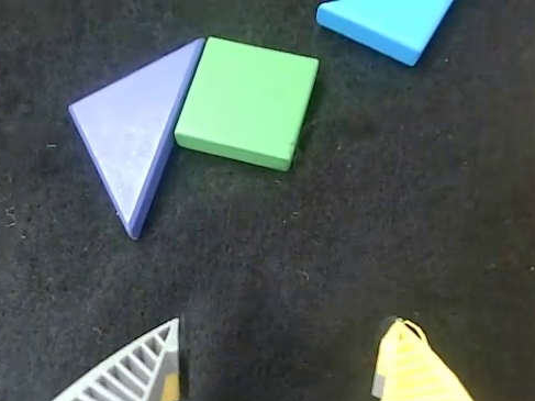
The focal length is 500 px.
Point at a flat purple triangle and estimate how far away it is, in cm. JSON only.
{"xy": [126, 132], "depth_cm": 15.8}
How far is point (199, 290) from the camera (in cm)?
15.4
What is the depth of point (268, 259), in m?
0.154
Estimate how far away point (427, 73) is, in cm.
15.9
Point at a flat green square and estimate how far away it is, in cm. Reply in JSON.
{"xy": [248, 101], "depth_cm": 15.4}
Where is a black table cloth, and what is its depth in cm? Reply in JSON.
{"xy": [1, 330], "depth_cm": 15.6}
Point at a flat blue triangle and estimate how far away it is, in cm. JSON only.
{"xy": [386, 22], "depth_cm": 15.7}
